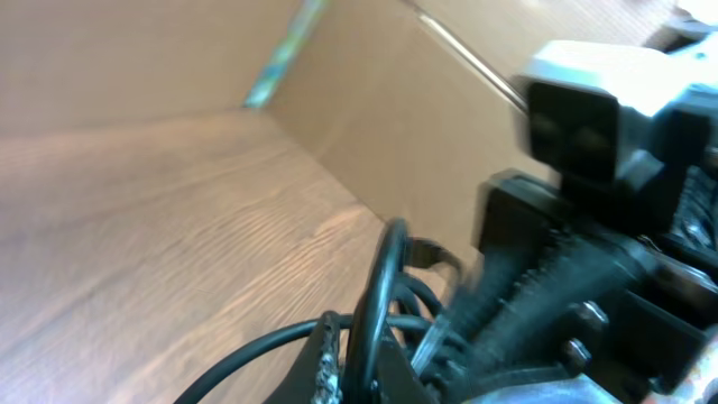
[request] Depth estimate for point (600, 357), please.
A: 6.4 centimetres B: 14.0 centimetres
[reply] B: 14.0 centimetres
[request] How far into the scene is point (657, 360), counting from the camera?
A: 20.8 centimetres B: 13.3 centimetres C: 32.6 centimetres
[reply] B: 13.3 centimetres
[request] Say the depth of point (416, 235).
A: 94.5 centimetres B: 47.5 centimetres
[reply] A: 94.5 centimetres
[request] Point (325, 375) — depth?
A: 3.4 centimetres B: 1.8 centimetres C: 6.5 centimetres
[reply] C: 6.5 centimetres
[request] How far away from the viewer does point (331, 192) sit?
A: 91.6 centimetres B: 62.3 centimetres C: 42.4 centimetres D: 28.8 centimetres
[reply] A: 91.6 centimetres
[request] What distance is point (152, 279) from the camera at?
A: 75.2 centimetres B: 48.0 centimetres
[reply] B: 48.0 centimetres
